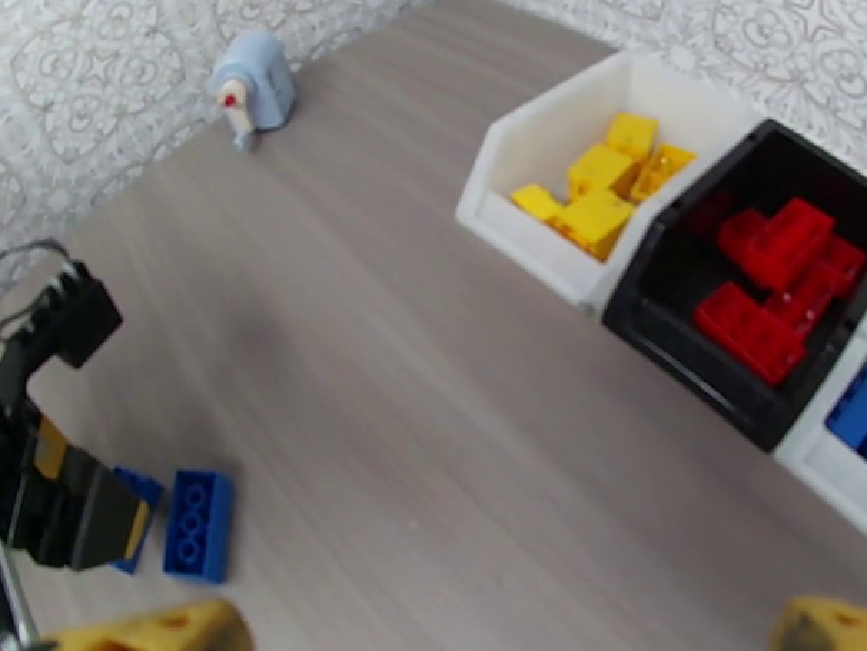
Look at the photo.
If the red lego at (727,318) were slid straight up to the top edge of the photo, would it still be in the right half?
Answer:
yes
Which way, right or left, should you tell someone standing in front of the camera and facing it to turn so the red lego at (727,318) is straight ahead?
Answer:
left
